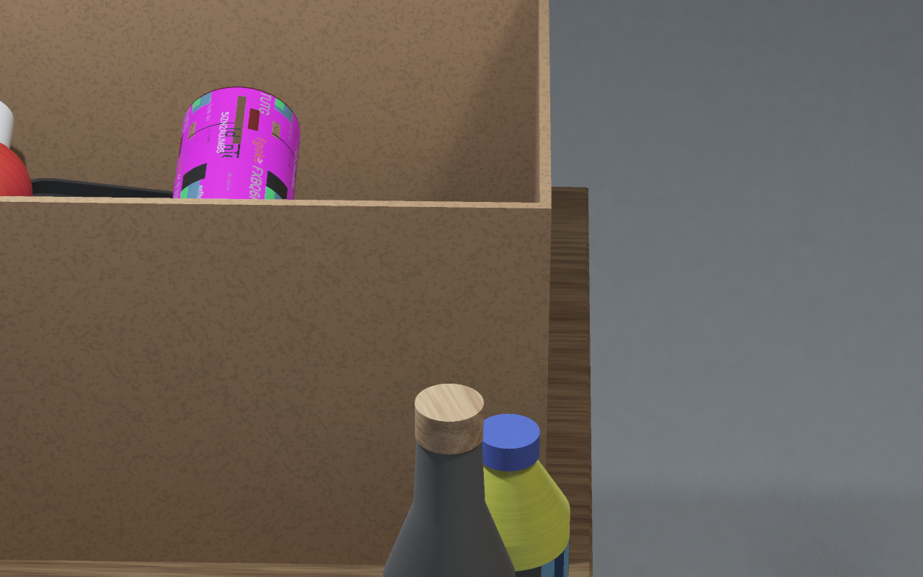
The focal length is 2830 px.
[request] Need to know the nearer one: point (x=634, y=171) or the bottle seen at (x=525, y=498).
[reply] the bottle seen at (x=525, y=498)
[request] Need to know the nearer one: point (x=919, y=225) or point (x=200, y=131).
[reply] point (x=200, y=131)
[request] Need to know the nearer one: point (x=777, y=326) or point (x=171, y=409).
[reply] point (x=171, y=409)
[request] Need to know the nearer one: point (x=556, y=327) or point (x=818, y=76).
[reply] point (x=556, y=327)
